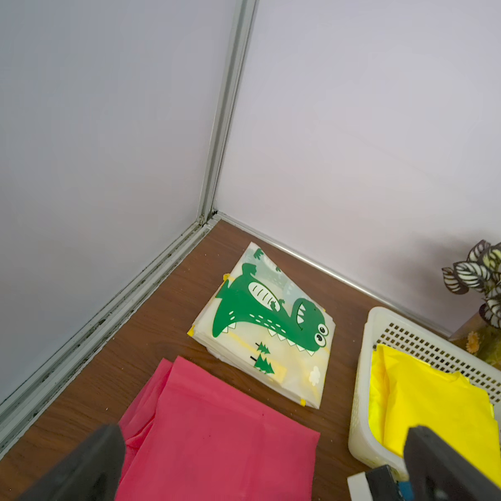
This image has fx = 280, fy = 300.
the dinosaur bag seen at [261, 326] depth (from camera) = 474 mm
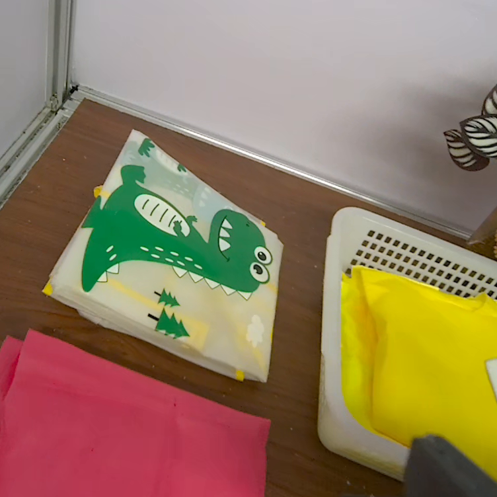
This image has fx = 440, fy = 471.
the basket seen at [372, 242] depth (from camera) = 540 mm
